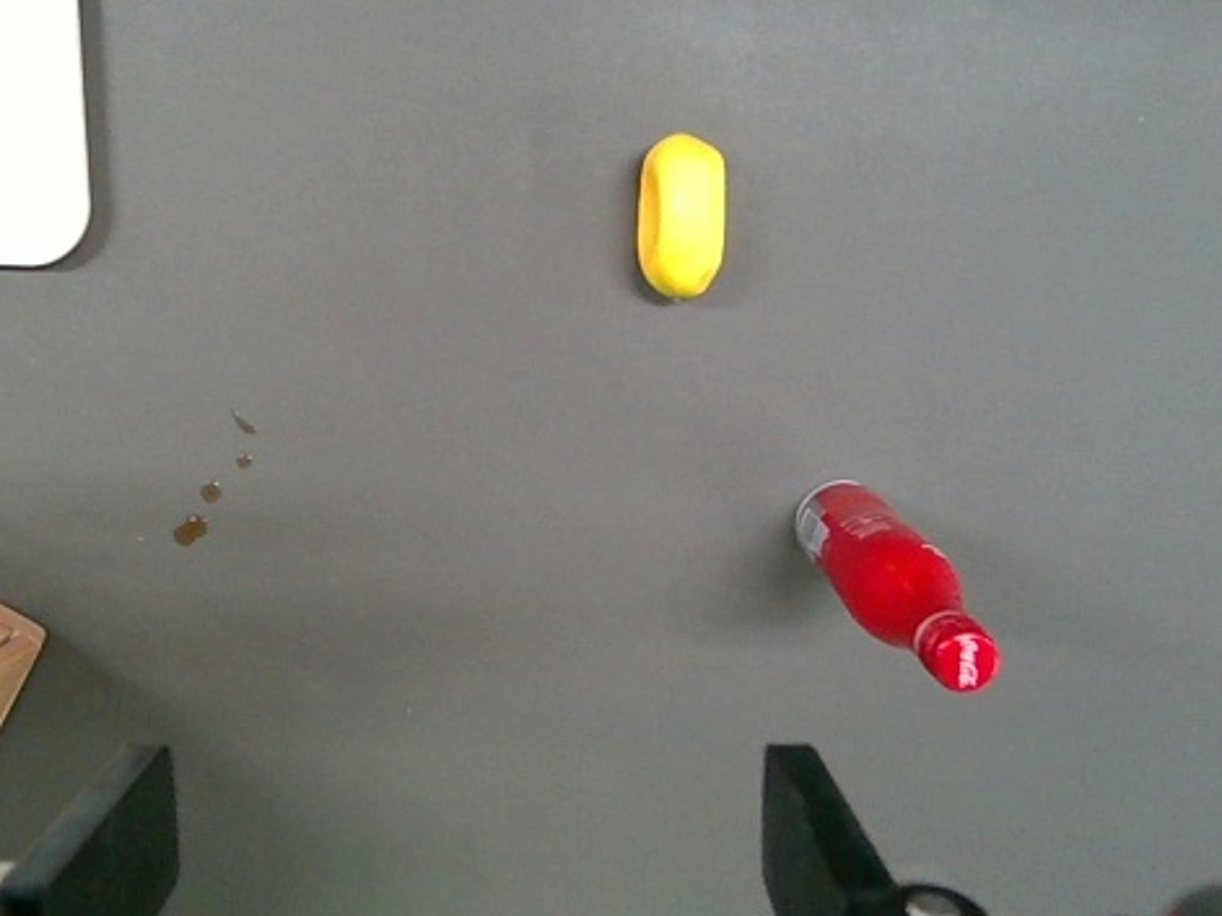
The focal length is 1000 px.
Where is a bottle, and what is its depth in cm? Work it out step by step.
Position in the image: (898, 587)
Edges: (862, 626), (939, 548)
Apparent size = sqrt((939 - 862)**2 + (626 - 548)**2) = 110 px
True size ~ 5.0 cm
Depth = focal length * true size / apparent size = 1000 * 5.0 / 110 = 45.5 cm
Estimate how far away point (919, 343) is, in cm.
55.9
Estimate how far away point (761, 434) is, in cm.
56.9
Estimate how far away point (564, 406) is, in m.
0.57
